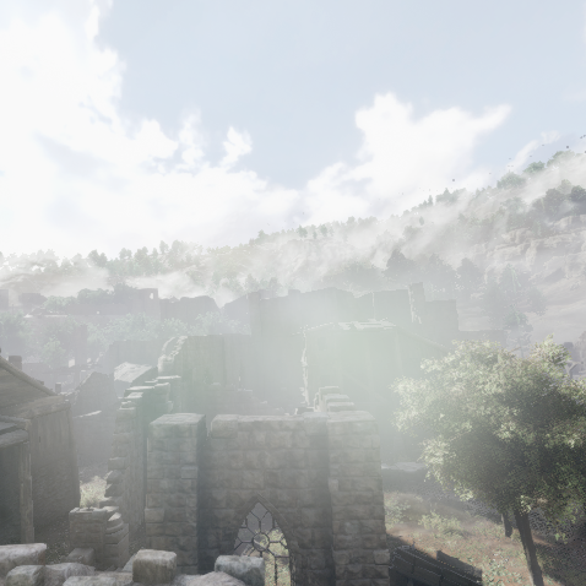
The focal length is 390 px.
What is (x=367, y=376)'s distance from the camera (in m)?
30.2

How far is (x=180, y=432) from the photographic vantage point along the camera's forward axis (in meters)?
10.2

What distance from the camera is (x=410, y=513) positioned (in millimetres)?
20712

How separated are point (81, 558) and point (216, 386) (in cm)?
1607

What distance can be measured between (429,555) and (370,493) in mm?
9207

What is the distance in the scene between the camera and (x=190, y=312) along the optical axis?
73.9 meters

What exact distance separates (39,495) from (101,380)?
53.7 ft

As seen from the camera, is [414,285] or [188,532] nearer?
[188,532]

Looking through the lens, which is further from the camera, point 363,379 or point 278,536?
point 363,379

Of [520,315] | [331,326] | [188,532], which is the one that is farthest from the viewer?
[520,315]

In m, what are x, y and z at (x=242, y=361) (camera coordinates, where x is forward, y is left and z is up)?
(41.71, 5.54, -7.39)

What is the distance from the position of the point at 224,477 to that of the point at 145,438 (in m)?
11.3

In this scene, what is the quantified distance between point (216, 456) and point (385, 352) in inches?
946

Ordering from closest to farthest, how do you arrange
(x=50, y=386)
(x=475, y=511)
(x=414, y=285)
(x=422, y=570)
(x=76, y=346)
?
(x=422, y=570) < (x=475, y=511) < (x=414, y=285) < (x=50, y=386) < (x=76, y=346)

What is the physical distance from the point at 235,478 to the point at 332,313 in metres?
35.6

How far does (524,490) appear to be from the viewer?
1320cm

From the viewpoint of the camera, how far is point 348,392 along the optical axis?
32.1 m

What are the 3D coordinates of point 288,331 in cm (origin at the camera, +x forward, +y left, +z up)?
(4654, 67, -473)

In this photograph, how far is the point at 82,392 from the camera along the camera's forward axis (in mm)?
31902

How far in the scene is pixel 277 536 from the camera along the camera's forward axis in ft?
54.6

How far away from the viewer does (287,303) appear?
46881 millimetres

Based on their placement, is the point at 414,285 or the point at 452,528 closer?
the point at 452,528

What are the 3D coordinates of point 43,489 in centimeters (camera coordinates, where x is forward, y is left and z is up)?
(1887, 1230, -975)
